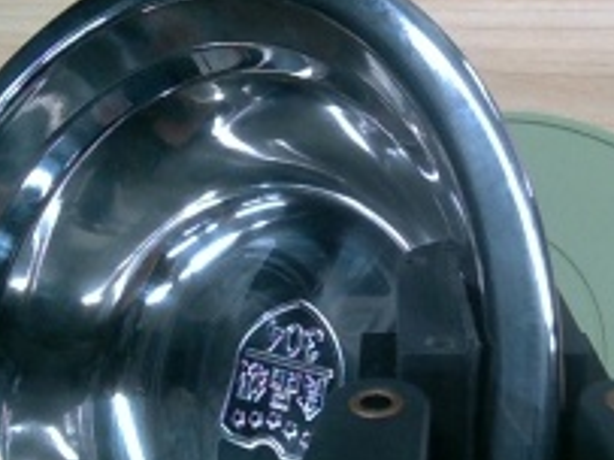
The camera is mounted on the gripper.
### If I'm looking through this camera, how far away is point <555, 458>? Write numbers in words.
Seven centimetres

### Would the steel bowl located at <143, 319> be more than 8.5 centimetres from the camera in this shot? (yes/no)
Yes

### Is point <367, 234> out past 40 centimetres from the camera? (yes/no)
No

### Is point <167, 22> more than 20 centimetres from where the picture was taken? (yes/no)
No

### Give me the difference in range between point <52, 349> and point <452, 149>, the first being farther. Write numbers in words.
Ten centimetres

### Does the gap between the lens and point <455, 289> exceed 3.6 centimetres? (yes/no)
Yes

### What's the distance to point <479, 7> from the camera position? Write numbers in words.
Twenty-four centimetres

